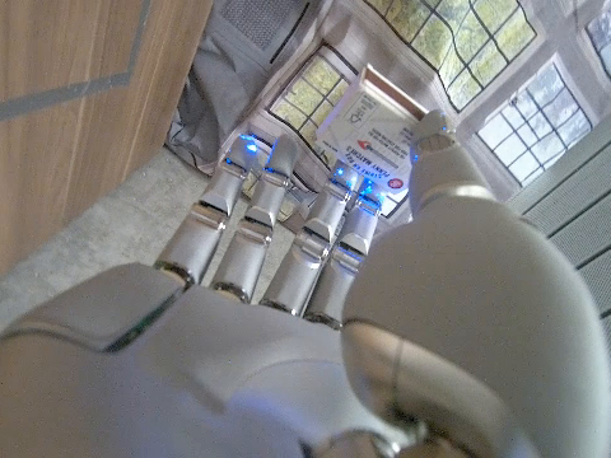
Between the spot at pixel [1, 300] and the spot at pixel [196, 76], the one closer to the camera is the spot at pixel [1, 300].
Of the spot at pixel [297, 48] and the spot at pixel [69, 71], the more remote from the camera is the spot at pixel [297, 48].
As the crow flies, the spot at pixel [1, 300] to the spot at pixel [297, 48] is 610 mm.
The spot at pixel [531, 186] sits 701 mm from the camera.
